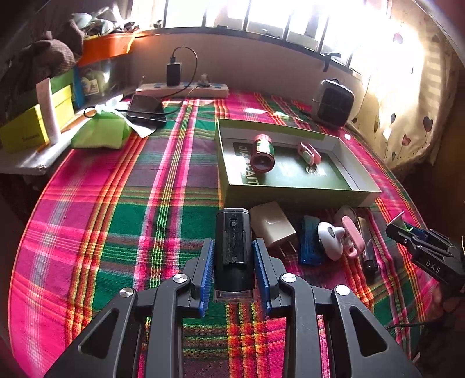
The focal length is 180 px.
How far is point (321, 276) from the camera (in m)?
0.15
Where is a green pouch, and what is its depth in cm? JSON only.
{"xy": [100, 132], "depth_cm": 19.4}
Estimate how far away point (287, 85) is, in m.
0.53
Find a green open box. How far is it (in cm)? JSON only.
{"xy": [290, 190], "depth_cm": 16.9}
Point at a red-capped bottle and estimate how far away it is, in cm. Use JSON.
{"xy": [263, 152], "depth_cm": 20.7}
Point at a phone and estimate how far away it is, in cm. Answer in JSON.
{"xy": [147, 110], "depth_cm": 28.0}
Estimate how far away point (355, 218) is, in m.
0.18
